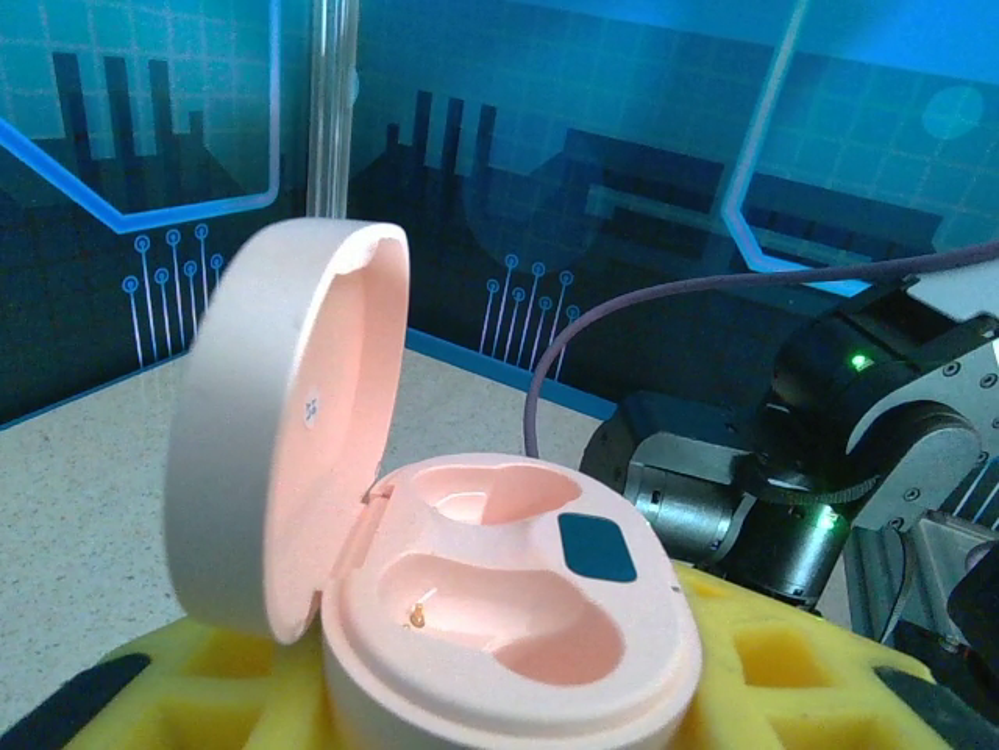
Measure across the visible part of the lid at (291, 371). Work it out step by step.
Physical size ≈ 4.5 cm
Endpoints: (242, 630), (320, 220)
Size in the image = sqrt((320 - 242)^2 + (630 - 220)^2) = 417 px
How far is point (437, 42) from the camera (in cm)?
69.3
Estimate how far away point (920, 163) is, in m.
0.55
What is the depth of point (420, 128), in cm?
74.1
